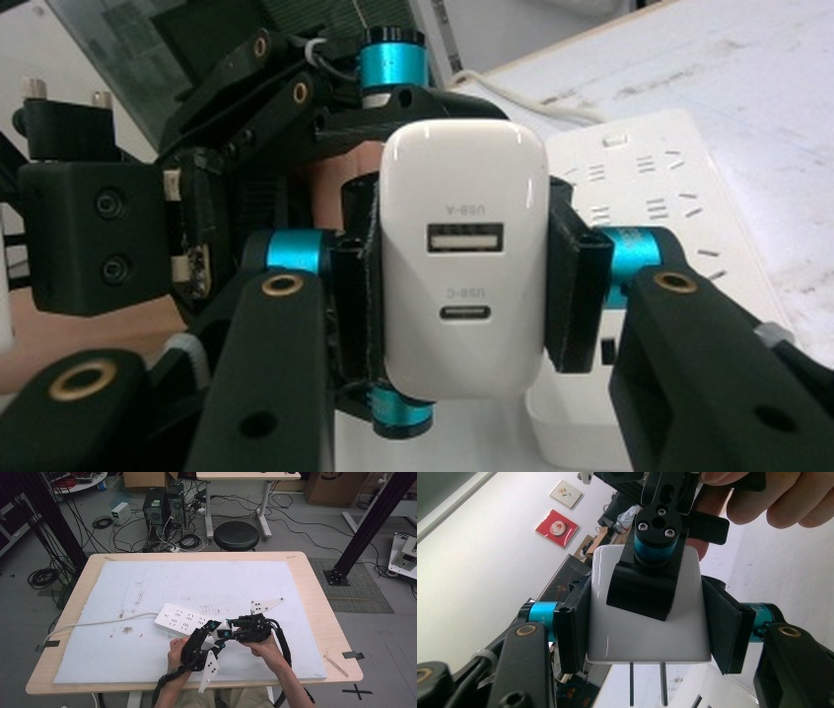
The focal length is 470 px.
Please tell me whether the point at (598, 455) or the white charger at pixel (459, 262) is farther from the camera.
the point at (598, 455)
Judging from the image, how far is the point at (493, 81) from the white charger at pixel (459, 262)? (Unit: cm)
48.0 cm
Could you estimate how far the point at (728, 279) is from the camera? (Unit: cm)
17.4 cm
